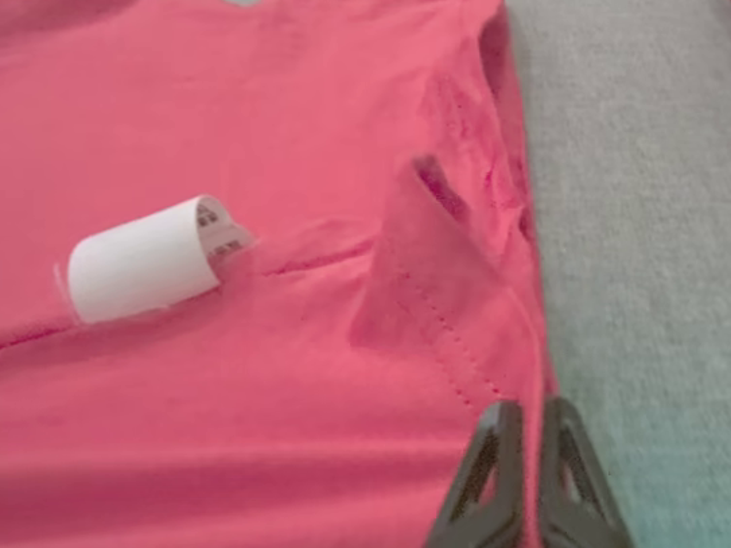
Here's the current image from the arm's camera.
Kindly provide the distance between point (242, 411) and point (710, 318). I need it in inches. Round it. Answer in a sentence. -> The Euclidean distance from point (242, 411) to point (710, 318) measures 4 inches.
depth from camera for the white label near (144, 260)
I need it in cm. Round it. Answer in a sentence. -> Measured from the camera, the white label near (144, 260) is 14 centimetres away.
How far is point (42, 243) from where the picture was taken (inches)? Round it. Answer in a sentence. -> The camera is separated from point (42, 243) by 7 inches.
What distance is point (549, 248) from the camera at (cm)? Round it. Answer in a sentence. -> In camera coordinates, point (549, 248) has a depth of 15 centimetres.
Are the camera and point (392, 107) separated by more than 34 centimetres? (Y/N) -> N
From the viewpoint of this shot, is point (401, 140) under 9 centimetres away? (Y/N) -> N
